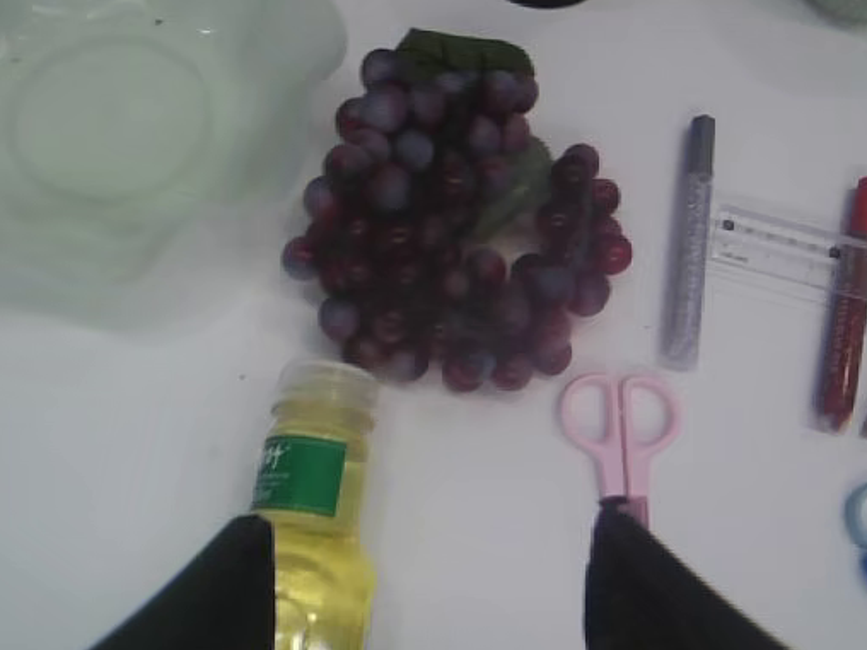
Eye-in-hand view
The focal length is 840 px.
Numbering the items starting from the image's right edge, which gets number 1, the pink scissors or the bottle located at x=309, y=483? the pink scissors
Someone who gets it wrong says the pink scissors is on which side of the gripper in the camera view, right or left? left
